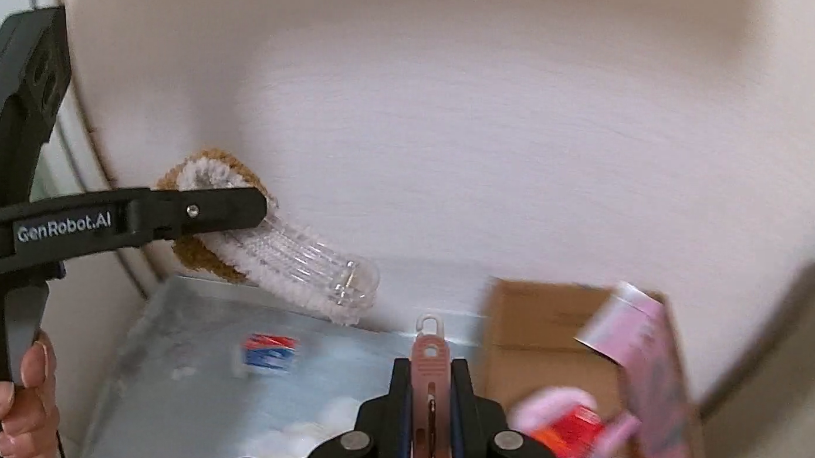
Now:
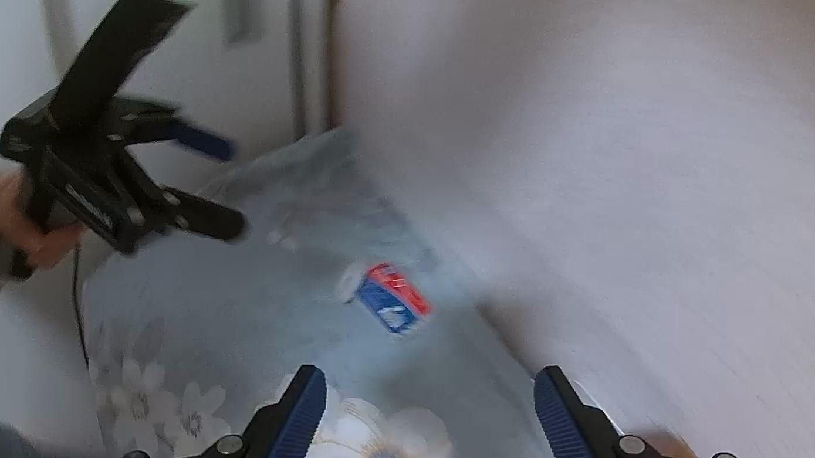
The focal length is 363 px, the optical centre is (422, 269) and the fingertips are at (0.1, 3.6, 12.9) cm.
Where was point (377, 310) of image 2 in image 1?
[265, 364]
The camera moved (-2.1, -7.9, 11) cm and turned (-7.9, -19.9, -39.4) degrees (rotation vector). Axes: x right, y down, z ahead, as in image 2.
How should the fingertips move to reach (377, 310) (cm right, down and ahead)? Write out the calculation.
Same point in image 1: (265, 364)
Lens distortion: significant, but it mostly cancels in the depth
Without the rotation = (265, 364) rotated by (7.9, 19.9, 39.4) degrees = (386, 240)
Shift in y = 240 − 310 = -70 px
Pixels from centre = 240 − 269 = -29 px
Depth = (focal length × move down − pixels from centre × move ahead) ÷ shift = (363 × (-7.9) − (-29) × 11) ÷ (-70) = (-2867.7 − (-319)) ÷ (-70) = -2548.7 ÷ (-70) = 36.4 cm
Right of the camera = (x − centre x) × depth ÷ focal length = (377 − 422) × 36.4 ÷ 363 = -4.5 cm
Down from the camera = (y − centre y) × depth ÷ focal length = (310 − 269) × 36.4 ÷ 363 = 4.1 cm
From the fingertips = (right, down, depth) − fingertips = (-4.5, 4.1, 36.4) − (0.1, 3.6, 12.9) = (-4.6, 0.5, 23.5) cm
Between the fingers? no
